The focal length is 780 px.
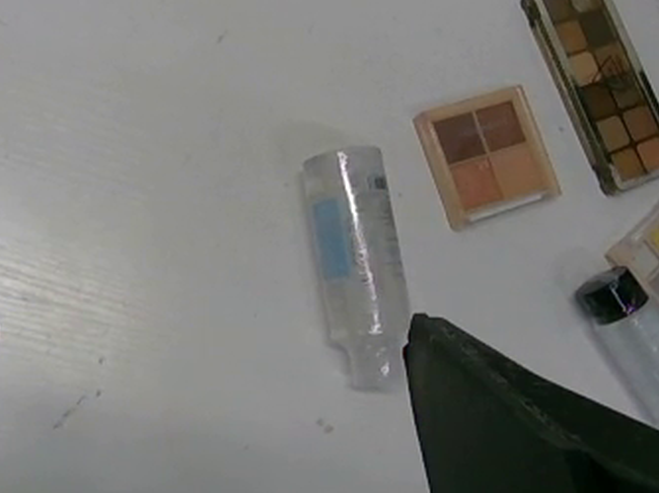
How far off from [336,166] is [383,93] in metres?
0.074

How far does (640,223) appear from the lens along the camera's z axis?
18.69 inches

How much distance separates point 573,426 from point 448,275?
1.122ft

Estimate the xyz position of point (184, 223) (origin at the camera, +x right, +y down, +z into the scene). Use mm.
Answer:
(-74, -12, 391)

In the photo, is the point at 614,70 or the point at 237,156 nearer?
the point at 237,156

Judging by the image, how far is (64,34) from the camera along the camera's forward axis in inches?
15.18

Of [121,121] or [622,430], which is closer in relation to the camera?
[622,430]

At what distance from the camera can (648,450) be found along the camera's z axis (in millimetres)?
86

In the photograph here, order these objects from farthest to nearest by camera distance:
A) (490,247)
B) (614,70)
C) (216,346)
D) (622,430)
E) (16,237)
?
(614,70) > (490,247) > (216,346) > (16,237) > (622,430)

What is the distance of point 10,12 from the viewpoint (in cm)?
37.8

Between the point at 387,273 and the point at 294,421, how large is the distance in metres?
0.088

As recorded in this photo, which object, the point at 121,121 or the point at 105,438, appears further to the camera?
the point at 121,121

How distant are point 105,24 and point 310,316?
0.187 meters

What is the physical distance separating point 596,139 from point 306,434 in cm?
24.2

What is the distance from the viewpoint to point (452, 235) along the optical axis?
43.8 centimetres

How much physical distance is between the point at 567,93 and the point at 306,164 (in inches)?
6.78

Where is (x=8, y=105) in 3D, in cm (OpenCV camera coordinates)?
(-16.1, -7.1, 37.1)

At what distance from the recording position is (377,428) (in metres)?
0.408

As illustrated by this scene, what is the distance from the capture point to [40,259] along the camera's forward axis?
1.199 ft

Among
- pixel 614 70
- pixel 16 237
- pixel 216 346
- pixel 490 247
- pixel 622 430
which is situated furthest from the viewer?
pixel 614 70

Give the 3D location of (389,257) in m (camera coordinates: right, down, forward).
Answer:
(0.028, 0.005, 0.387)

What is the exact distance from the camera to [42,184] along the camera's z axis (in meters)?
0.371

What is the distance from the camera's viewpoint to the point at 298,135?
0.418 metres
